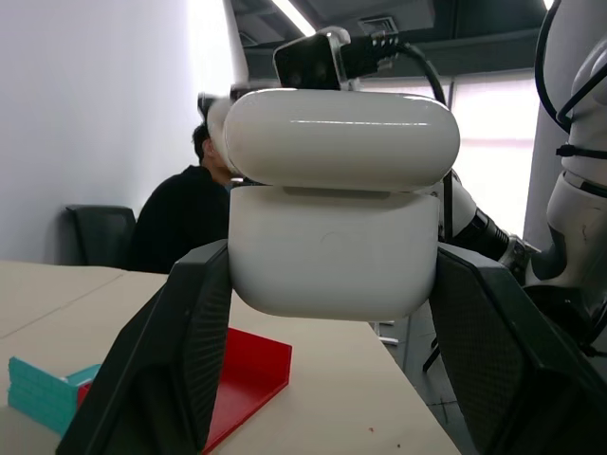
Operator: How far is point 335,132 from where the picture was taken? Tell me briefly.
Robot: Its depth is about 75 millimeters.
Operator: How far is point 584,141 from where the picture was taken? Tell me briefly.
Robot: Its depth is about 286 millimeters.
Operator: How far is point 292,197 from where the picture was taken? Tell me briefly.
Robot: Its depth is about 87 millimeters.
